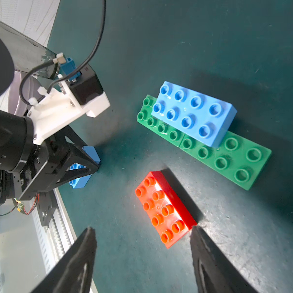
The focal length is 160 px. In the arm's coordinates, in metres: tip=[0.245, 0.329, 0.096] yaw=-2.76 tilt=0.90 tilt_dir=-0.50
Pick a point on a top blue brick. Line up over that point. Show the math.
Top blue brick: at (192, 114)
Where the gripper would land: (197, 214)
Offset right in the image: about 0.016 m (measured in the arm's xy plane; from this camera angle, the point appears left of the landing spot)
Offset up in the image: about 0.081 m
Image right, in the arm's axes = (cos(yaw), sin(yaw)) = (cos(-2.76), sin(-2.76)) = (-0.928, -0.372)
Image up, in the arm's axes = (-sin(yaw), cos(yaw)) = (0.372, -0.928)
Move = offset right * image right + offset up * image up = 0.016 * (-0.928, -0.372) + 0.081 * (0.372, -0.928) = (0.015, -0.081) m
New position = tip + move = (0.245, 0.329) + (0.015, -0.081) = (0.260, 0.248) m
Distance to move = sqrt(0.015^2 + (-0.081)^2) = 0.082 m
Already lined up (within 0.02 m)? 0.082 >= 0.02, so no
